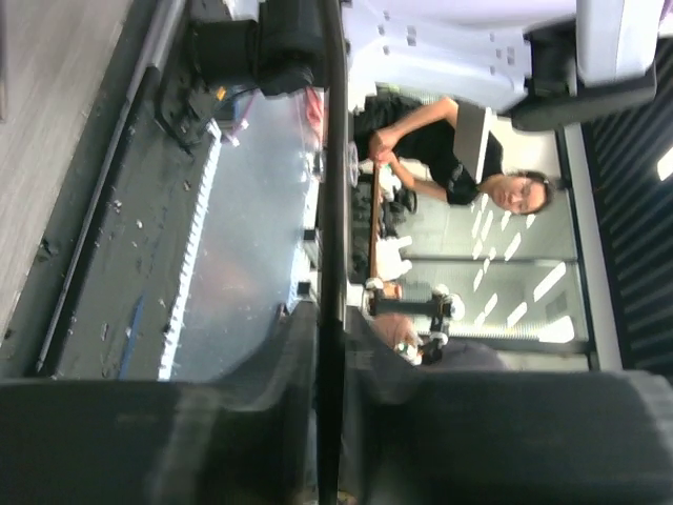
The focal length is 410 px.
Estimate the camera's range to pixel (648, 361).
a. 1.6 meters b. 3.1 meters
b
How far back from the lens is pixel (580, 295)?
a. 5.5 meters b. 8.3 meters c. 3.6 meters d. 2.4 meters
c
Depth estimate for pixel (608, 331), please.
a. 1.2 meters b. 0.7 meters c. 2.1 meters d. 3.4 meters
d
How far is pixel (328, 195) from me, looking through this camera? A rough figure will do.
0.1 meters
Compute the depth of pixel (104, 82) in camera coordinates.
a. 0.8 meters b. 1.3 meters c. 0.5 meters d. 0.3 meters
d
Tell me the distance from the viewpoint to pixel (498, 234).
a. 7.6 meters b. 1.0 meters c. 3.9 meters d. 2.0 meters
c
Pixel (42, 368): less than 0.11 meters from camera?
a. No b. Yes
a
